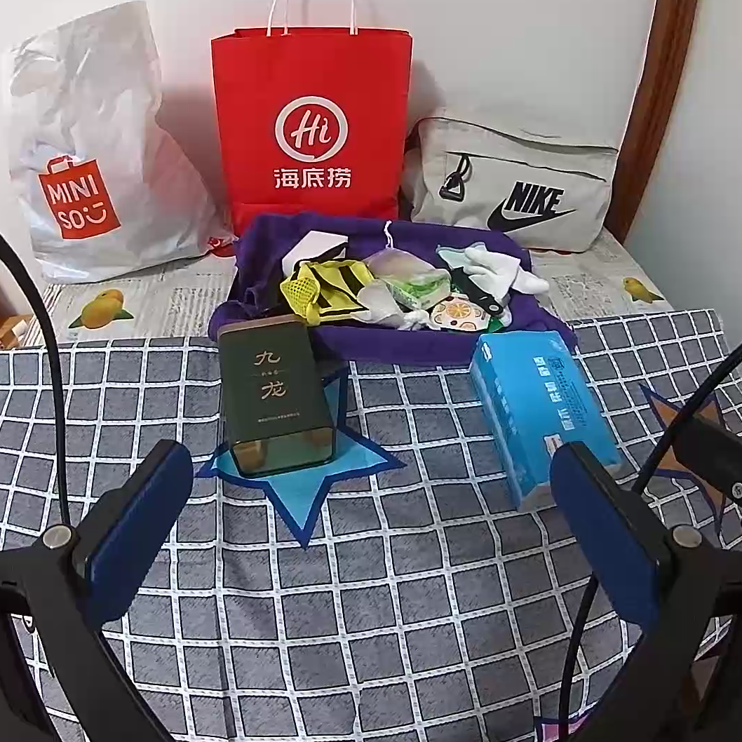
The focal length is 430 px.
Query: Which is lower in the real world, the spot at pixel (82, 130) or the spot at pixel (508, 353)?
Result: the spot at pixel (508, 353)
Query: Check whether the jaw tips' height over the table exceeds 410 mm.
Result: no
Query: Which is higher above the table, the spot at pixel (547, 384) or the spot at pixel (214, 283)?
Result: the spot at pixel (547, 384)
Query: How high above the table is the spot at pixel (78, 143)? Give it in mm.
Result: 196 mm
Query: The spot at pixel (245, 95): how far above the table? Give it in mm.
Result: 200 mm
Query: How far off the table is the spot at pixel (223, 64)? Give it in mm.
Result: 239 mm
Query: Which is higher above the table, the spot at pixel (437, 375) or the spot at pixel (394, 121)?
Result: the spot at pixel (394, 121)
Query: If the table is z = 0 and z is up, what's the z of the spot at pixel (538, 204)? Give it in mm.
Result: 75 mm
